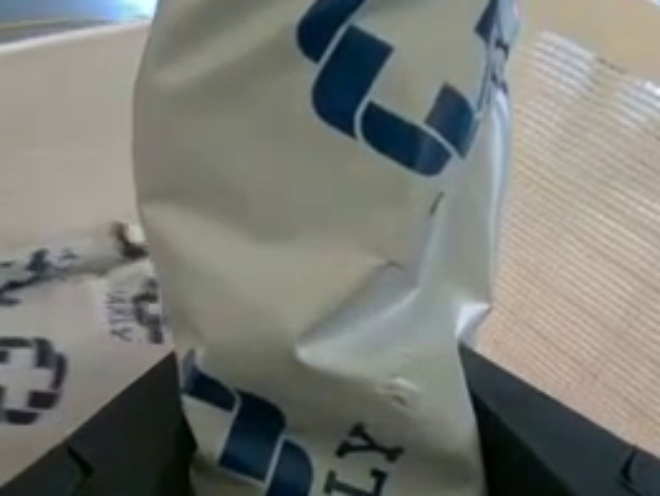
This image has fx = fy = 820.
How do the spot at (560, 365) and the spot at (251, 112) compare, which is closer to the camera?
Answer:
spot at (251, 112)
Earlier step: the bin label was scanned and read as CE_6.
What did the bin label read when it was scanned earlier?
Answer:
CE_6
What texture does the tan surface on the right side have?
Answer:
It is ribbed, with many fine parallel lines.
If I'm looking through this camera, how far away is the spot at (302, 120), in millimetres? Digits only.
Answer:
82
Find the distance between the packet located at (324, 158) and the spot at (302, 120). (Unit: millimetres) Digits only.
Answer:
4
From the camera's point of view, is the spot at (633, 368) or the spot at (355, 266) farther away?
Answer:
spot at (633, 368)
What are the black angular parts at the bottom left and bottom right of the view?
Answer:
The gripper's fingers
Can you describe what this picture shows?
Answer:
A shiny pale packet with dark blue markings stands upright between two black gripper fingers, with a ribbed tan surface to the right and more printed packaging to the left.
